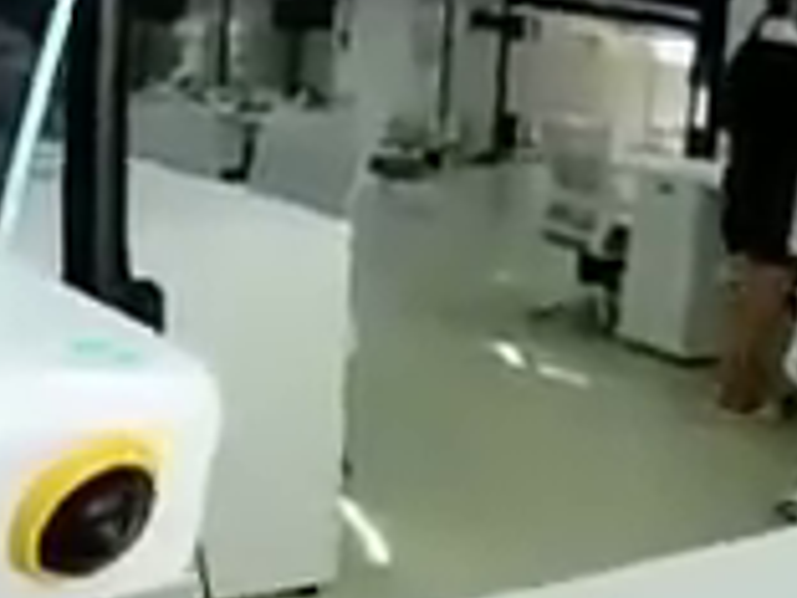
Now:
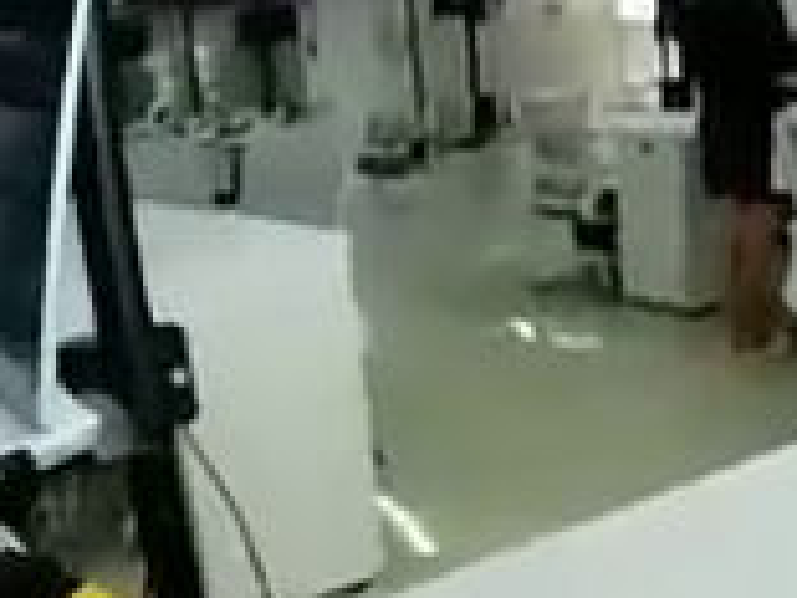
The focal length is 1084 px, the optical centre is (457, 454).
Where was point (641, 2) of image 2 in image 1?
[679, 47]
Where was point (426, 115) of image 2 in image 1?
[447, 124]
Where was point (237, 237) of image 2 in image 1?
[239, 214]
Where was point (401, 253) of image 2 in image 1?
[401, 256]
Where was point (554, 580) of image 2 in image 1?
out of view
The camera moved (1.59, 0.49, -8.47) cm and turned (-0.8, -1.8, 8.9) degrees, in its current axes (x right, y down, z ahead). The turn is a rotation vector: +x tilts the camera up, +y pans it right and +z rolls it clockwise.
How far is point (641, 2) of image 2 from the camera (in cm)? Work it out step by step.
In image 1: (679, 47)
Lens distortion: too large to triangulate
Depth ≈ 520.0 cm
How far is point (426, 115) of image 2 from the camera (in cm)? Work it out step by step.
In image 1: (447, 124)
Lens distortion: too large to triangulate
Depth ≈ 539.4 cm
